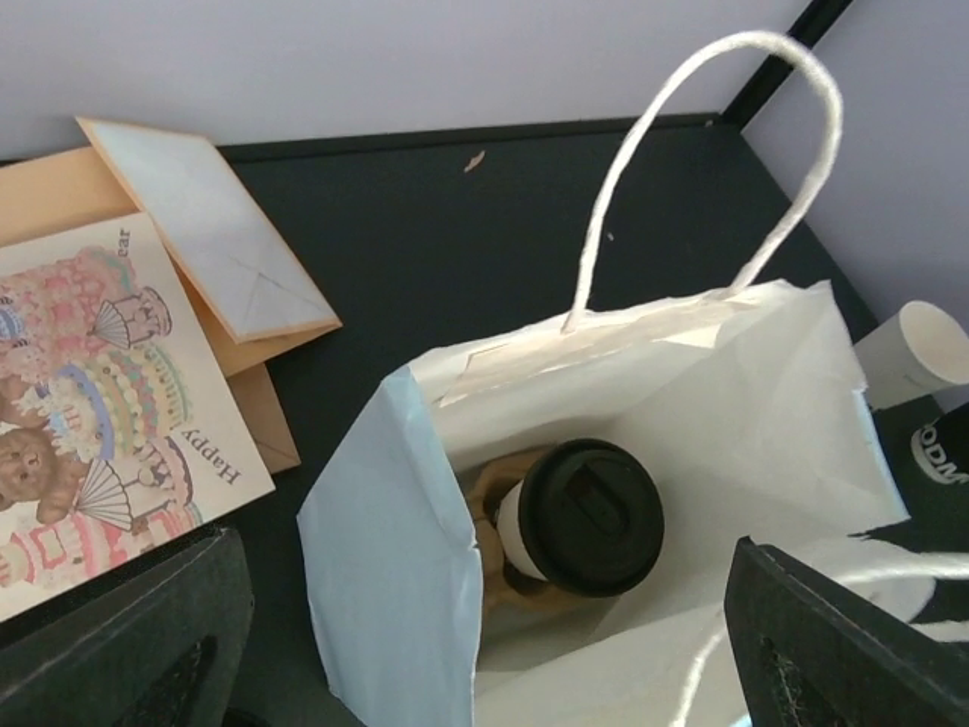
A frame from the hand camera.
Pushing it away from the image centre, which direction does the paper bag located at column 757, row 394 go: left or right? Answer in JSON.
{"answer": "right"}
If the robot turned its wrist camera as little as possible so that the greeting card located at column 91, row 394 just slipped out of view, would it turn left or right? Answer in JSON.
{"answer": "right"}
